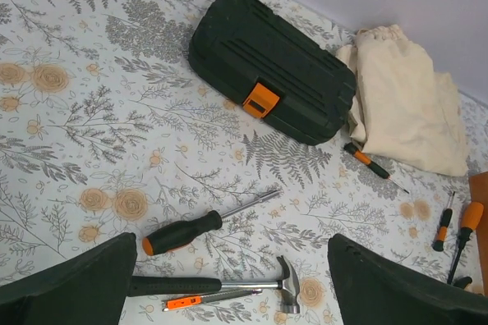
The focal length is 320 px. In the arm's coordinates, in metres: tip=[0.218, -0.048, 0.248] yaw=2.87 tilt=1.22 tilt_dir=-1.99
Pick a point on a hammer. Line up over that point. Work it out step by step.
Hammer: pixel (144, 286)
Where the gripper would land: (156, 276)
Gap right in the picture: about -0.014 m
Gap up in the picture: about -0.011 m
Picture right, in the arm's axes = (cos(yaw), sin(yaw)) = (cos(2.87), sin(2.87)) = (-0.963, 0.268)
Picture up, in the arm's axes = (-sin(yaw), cos(yaw)) = (-0.268, -0.963)
Move = gap right * picture right + gap up * picture up = -0.014 * (-0.963, 0.268) + (-0.011) * (-0.268, -0.963) = (0.016, 0.007) m
New position = tip + move = (0.218, -0.048) + (0.016, 0.007) = (0.234, -0.041) m
Length of the move = sqrt(0.016^2 + 0.007^2) = 0.017 m
Lined up to begin with (within 0.02 m)? 0.017 < 0.02, so yes
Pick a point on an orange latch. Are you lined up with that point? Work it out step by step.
Orange latch: pixel (261, 100)
Where the gripper would land: (156, 276)
Gap right in the picture: about 0.117 m
Gap up in the picture: about 0.235 m
Picture right, in the arm's axes = (cos(yaw), sin(yaw)) = (cos(2.87), sin(2.87)) = (-0.963, 0.268)
Picture up, in the arm's axes = (-sin(yaw), cos(yaw)) = (-0.268, -0.963)
Move = gap right * picture right + gap up * picture up = 0.117 * (-0.963, 0.268) + 0.235 * (-0.268, -0.963) = (-0.176, -0.195) m
New position = tip + move = (0.218, -0.048) + (-0.176, -0.195) = (0.042, -0.243) m
Length of the move = sqrt((-0.176)^2 + (-0.195)^2) = 0.263 m
Lined up (within 0.02 m)? 0.263 >= 0.02, so no
